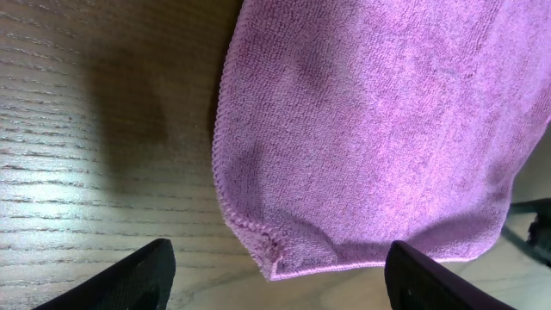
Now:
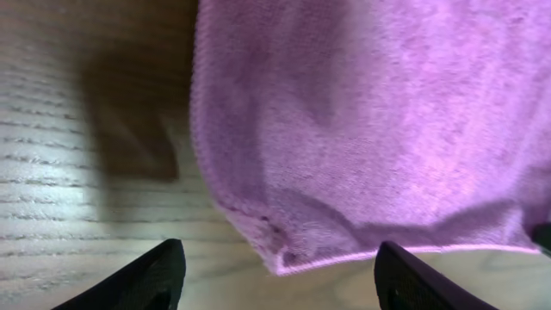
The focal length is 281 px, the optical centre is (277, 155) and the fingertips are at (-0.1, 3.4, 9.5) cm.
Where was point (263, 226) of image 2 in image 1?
[263, 240]
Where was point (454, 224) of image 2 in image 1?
[424, 240]
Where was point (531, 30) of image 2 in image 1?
[481, 83]
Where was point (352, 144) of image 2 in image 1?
[335, 173]
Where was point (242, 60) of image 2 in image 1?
[250, 108]
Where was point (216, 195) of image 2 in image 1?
[229, 214]
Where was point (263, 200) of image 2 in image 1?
[261, 218]
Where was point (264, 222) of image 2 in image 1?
[265, 237]
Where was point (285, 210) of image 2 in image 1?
[279, 227]
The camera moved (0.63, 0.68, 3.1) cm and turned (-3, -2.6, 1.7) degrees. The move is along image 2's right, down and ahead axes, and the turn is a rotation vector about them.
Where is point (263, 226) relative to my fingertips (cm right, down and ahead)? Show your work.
Same point in image 1: (263, 240)
Lens distortion: small
Corrected for the turn = (263, 240) rotated by (3, 2.6, -1.7) degrees = (278, 224)
Disparity in x = 278 - 263 = 15 px
Pixels from centre = 278 - 277 = 1 px
Depth = (focal length · move right - pixels from centre · move ahead) / disparity = (281 · 0.63 - 1 · 3.1) / 15 = (177.03 - 3.1) / 15 = 173.93 / 15 = 11.6 cm
Right of the camera = (x - centre x) · depth / focal length = (263 - 277) · 11.6 / 281 = -0.6 cm
Down from the camera = (y - centre y) · depth / focal length = (226 - 155) · 11.6 / 281 = 2.9 cm
Offset = (right, down, depth) - fingertips = (-0.6, 2.9, 11.6) - (-0.1, 3.4, 9.5) = (-0.5, -0.5, 2.1) cm
Between the fingers? no
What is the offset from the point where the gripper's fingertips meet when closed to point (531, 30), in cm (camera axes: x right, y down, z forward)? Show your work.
Same point in image 1: (481, 83)
Lens distortion: small
Corrected for the turn = (481, 83) rotated by (3, 2.6, -1.7) degrees = (502, 58)
Disparity in x = 502 - 531 = -29 px
Pixels from centre = 502 - 277 = 225 px
Depth = (focal length · move right - pixels from centre · move ahead) / disparity = (281 · 0.63 - 225 · 3.1) / (-29) = (177.03 - 697.5) / (-29) = -520.47 / (-29) = 17.9 cm
Right of the camera ≈ 16.4 cm
Down from the camera ≈ -8.1 cm
Offset = (right, down, depth) - fingertips = (16.4, -8.1, 17.9) - (-0.1, 3.4, 9.5) = (16.5, -11.5, 8.4) cm
Between the fingers? no
